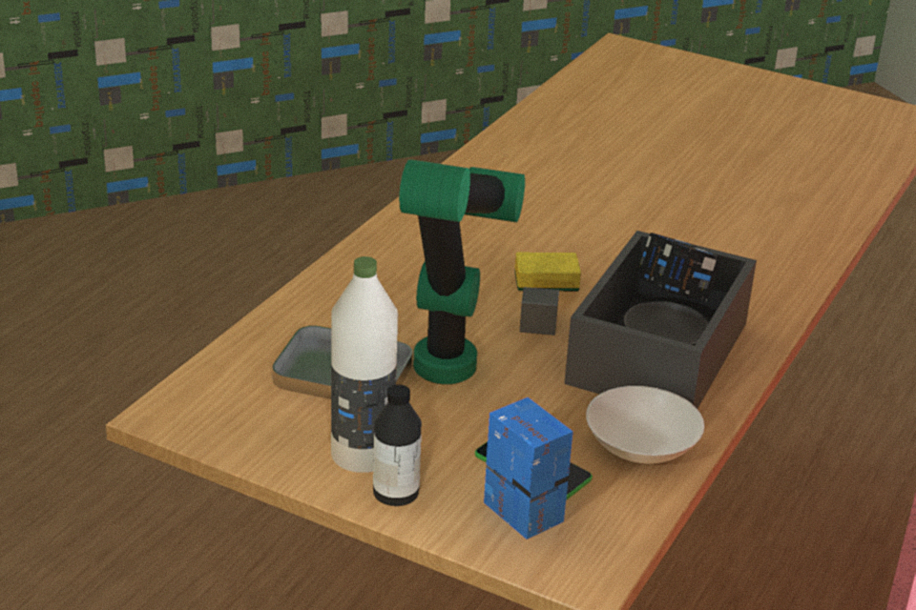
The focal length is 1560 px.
> Is the spot at pixel (857, 10) less than 400 centimetres from the camera? Return a boolean.
False
> I'd like the distance from the camera to the box seen at (678, 267). Measure in centimeters. Round it. Don't use digits.
Two hundred thirty-seven centimetres
> Need depth of the sponge seen at (548, 271) from the camera. Measure in centimeters. Round it. Don't use digits.
Two hundred fifty-seven centimetres
> From the camera, how far is the spot at pixel (912, 304), in centimeters? Round it. Don't use digits.
Four hundred thirty-two centimetres
> Less than 370 centimetres from the camera: is that where the spot at pixel (686, 303) is? Return a boolean.
True
> Say the depth of the spot at pixel (179, 127). Measure in centimeters. Round it. Don't use digits.
Four hundred fifty-seven centimetres
> What's the distance from my viewpoint to the bottle seen at (361, 365), in centimeters? Round it. Don't use digits.
Two hundred six centimetres
> How far is the spot at pixel (663, 251) from me, looking through this camera, in centimeters? Round it. Don't use digits.
Two hundred forty-two centimetres
